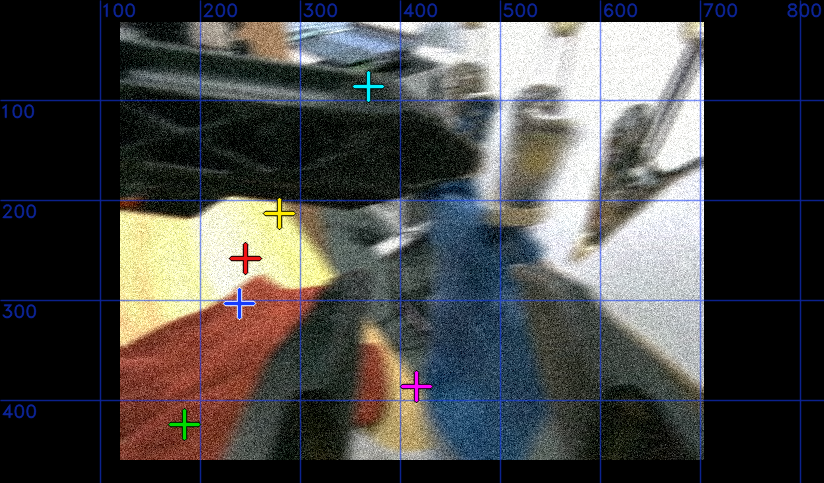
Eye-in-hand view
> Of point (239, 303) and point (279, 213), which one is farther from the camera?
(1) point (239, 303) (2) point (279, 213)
2
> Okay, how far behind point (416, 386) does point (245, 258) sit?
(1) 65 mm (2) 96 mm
2
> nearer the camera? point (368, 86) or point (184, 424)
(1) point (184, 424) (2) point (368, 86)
2
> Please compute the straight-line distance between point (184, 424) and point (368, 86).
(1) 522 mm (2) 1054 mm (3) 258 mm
3
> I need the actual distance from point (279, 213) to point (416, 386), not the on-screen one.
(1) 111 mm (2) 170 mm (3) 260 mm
3
